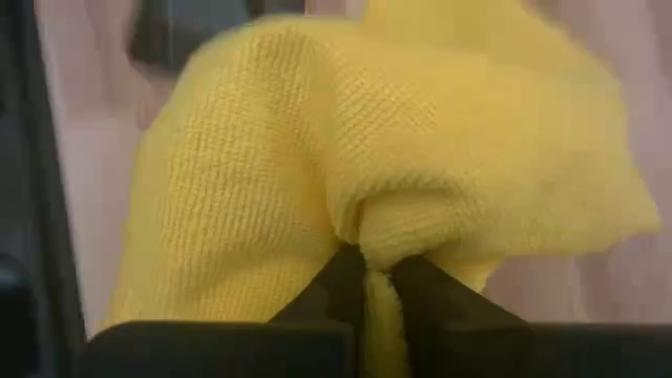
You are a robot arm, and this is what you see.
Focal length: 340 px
Input: how far away is point <64, 60> from point <225, 226>
I need it in millimetres. Roughly is fine.
Output: 122mm
Input: how far away is point <58, 29> from point <59, 291>
I need it in millimetres. Roughly is fine.
Output: 110mm
Input: how far away is point <317, 267> from point <69, 122>
I need it in millimetres. Roughly is fine.
Output: 126mm
Input: How far does the camera sit from point <59, 291>? I need it in millimetres. Roughly is fine.
Output: 139mm
Input: Camera distance of point <225, 226>? I need it in millimetres. Roughly is fine.
Output: 86mm
Input: what depth is point <55, 336> at
I need it in millimetres. Roughly is fine.
Output: 137mm
